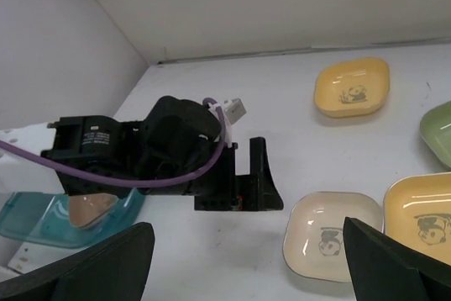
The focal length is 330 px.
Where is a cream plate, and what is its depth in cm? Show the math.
Pixel: (314, 254)
Opposite edges: (325, 279), (340, 193)
Size in the image = sqrt((340 - 325)^2 + (279 - 193)^2) = 87 px
True size ≈ 14.4 cm
Distance from the camera = focal length * true size / size in the image = 330 * 14.4 / 87 = 54.6 cm
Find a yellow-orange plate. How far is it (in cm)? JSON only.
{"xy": [445, 215], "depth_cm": 47.4}
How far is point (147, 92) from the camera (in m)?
0.983
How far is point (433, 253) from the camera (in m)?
0.453
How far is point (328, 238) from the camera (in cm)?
52.3
